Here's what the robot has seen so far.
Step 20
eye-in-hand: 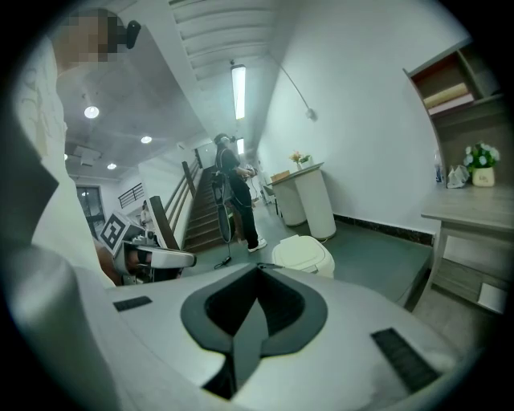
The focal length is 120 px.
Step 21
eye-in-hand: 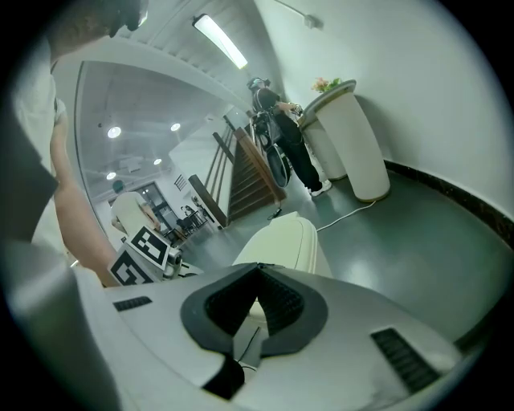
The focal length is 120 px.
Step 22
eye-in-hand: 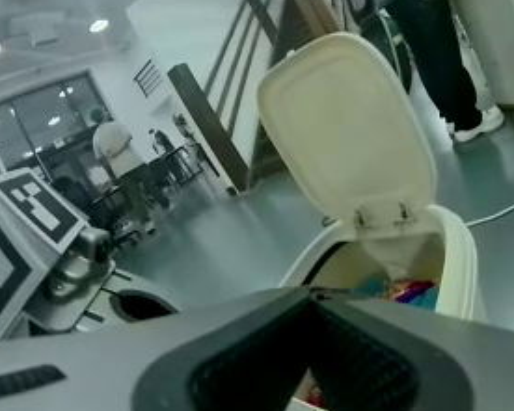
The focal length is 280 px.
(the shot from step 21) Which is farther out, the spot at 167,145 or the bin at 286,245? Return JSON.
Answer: {"estimate": "spot at 167,145"}
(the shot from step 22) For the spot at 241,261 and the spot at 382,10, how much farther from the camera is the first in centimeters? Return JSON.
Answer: {"estimate_cm": 79}
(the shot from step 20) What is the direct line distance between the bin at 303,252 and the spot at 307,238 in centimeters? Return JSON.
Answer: {"estimate_cm": 12}
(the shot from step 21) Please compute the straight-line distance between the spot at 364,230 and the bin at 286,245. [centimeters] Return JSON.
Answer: {"estimate_cm": 68}
